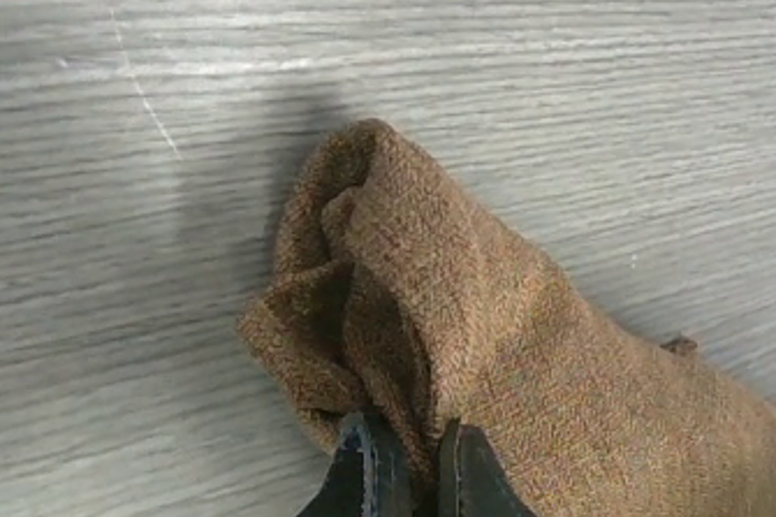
Along where the gripper points, the separation between its tips and the tan-brown napkin at x=406, y=304 is 10 millimeters.
The TCP must translate sideways to align with the tan-brown napkin at x=406, y=304, by 2 millimeters to the left.
